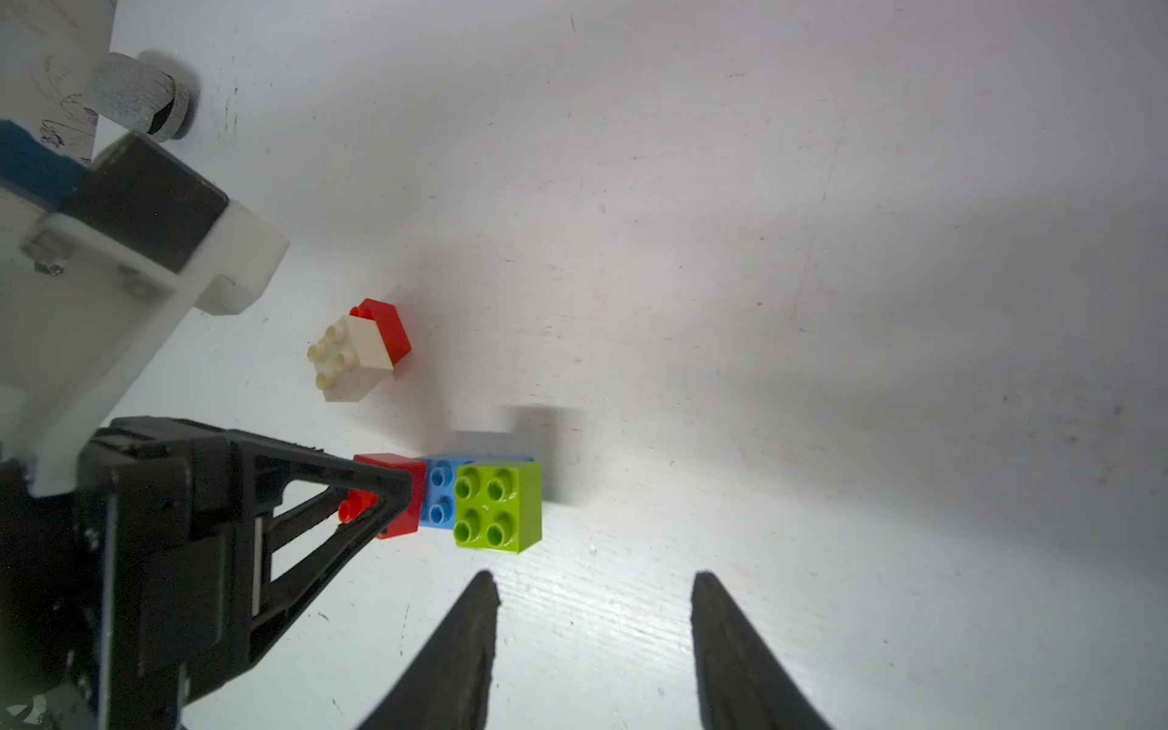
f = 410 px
<question>is the lime-green brick at (496,488) over 2.6 cm wide
a: No b: Yes</question>
<answer>b</answer>
